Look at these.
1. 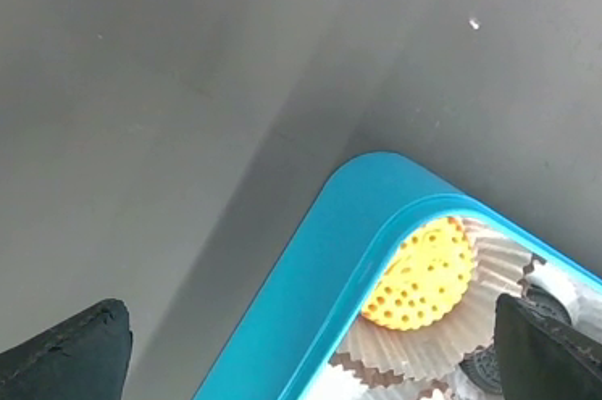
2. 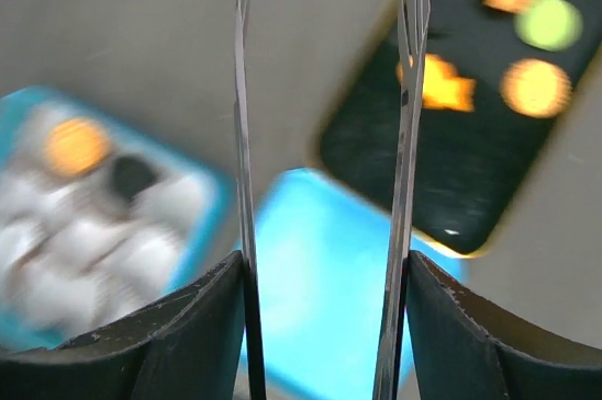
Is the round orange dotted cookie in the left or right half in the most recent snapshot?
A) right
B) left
B
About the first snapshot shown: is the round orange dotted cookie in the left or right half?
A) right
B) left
A
